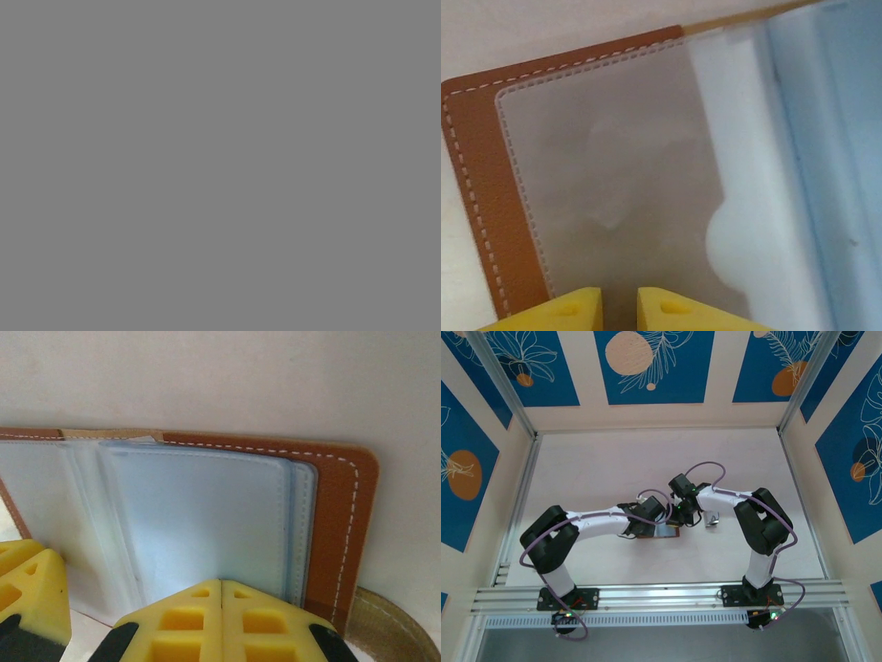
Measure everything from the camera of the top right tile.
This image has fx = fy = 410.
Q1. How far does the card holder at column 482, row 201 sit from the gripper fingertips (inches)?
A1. Close to 1.7 inches.

